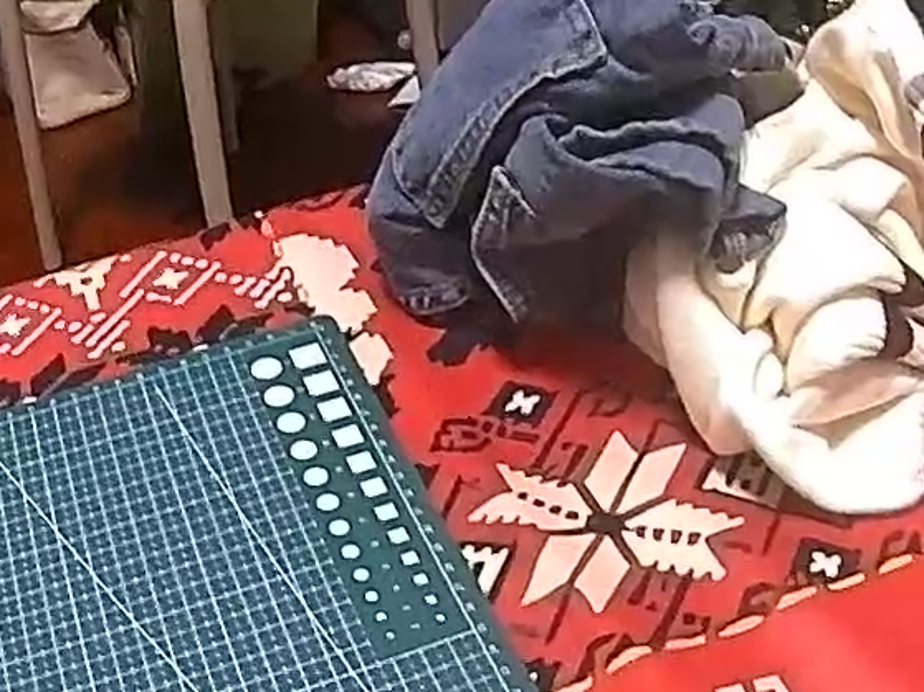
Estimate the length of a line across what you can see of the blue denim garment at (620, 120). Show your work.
Physical size ≈ 19.3 cm
Edges: (375, 241), (784, 40)
Size in pixels = √((784 − 375)² + (241 − 40)²) = 456 px
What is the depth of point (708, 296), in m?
0.460
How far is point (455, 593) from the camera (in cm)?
44.0
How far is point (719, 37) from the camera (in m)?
0.431
